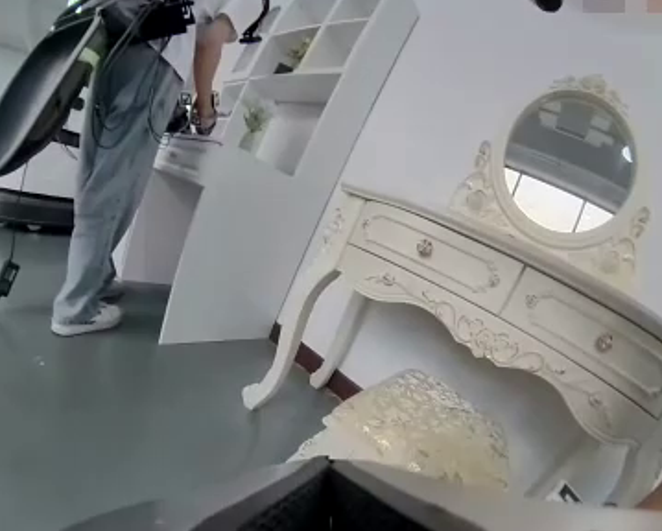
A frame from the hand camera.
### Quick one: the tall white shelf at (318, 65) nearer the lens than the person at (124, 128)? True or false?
False.

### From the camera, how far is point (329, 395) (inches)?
43.1 in.

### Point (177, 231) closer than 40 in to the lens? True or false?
False.

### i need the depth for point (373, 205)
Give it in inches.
27.4 in.

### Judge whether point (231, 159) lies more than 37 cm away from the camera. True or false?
True.

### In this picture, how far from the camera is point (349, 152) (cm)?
130.7 cm.

